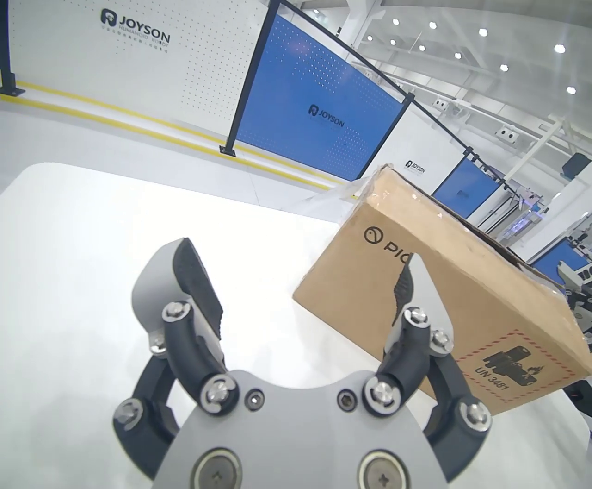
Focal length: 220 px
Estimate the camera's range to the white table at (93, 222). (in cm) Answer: 24.0
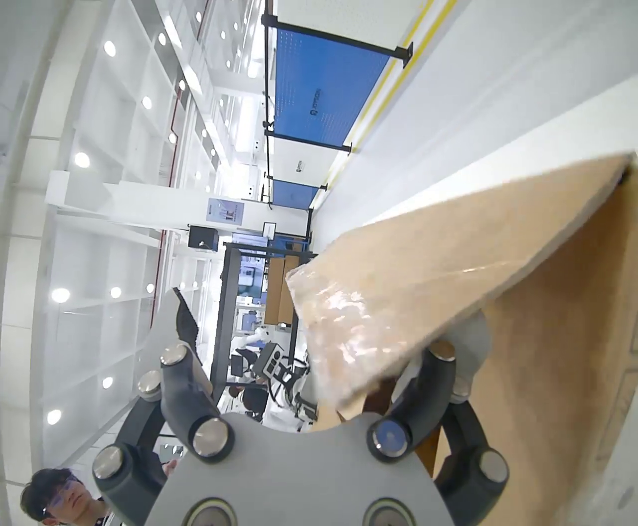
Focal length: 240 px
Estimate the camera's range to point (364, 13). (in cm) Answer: 120.2
